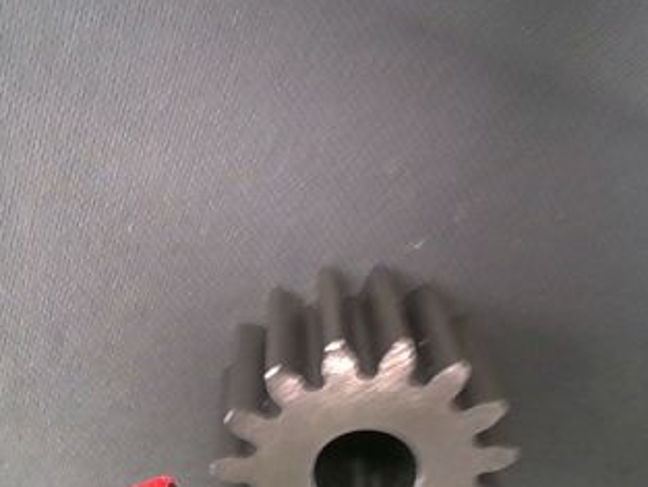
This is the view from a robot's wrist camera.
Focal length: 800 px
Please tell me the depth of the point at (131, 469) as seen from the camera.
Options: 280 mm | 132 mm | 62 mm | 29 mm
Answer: 132 mm
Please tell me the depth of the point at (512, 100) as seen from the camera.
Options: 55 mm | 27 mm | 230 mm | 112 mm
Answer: 112 mm
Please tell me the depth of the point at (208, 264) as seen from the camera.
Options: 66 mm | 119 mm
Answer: 119 mm
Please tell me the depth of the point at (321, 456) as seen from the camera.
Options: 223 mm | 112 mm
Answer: 112 mm
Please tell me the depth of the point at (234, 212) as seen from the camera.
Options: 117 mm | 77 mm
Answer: 117 mm
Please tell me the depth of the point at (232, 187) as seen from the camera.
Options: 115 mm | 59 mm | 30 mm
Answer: 115 mm
